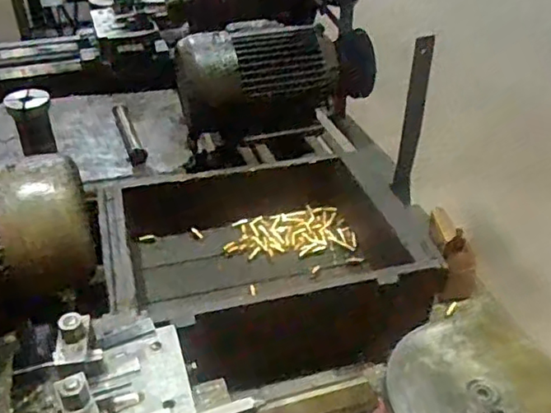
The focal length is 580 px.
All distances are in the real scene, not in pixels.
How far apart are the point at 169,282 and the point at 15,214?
26.9 centimetres

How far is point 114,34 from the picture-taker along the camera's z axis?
1.168m

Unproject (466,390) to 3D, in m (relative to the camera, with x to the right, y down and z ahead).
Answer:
(0.191, 0.184, 0.584)

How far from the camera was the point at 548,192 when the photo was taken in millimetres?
2248

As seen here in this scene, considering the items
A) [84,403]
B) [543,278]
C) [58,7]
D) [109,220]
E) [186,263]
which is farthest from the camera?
[58,7]

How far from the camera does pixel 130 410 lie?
50.3 cm

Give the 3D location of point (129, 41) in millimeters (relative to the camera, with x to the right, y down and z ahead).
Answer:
(-289, -327, 1157)

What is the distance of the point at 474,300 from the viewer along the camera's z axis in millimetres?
903

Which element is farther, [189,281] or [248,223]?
[248,223]

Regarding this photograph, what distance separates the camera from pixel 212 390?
579 mm

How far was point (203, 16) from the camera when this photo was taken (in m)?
1.287

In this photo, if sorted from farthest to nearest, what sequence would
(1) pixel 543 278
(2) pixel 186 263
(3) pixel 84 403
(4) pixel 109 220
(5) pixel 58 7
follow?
(5) pixel 58 7 > (1) pixel 543 278 > (2) pixel 186 263 > (4) pixel 109 220 > (3) pixel 84 403

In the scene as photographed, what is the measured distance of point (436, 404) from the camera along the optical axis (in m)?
0.570

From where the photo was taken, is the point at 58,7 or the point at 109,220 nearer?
the point at 109,220

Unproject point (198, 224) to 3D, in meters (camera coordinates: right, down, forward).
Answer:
(-0.128, 0.030, 0.975)

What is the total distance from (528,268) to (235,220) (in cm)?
145.7

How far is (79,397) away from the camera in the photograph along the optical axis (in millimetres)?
450

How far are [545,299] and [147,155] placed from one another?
62.80 inches

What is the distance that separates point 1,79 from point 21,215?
69.6cm

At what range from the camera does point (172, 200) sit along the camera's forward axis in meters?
0.957

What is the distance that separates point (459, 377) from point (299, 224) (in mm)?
418

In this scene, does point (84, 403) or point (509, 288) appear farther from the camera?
point (509, 288)

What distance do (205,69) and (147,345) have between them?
0.557 meters
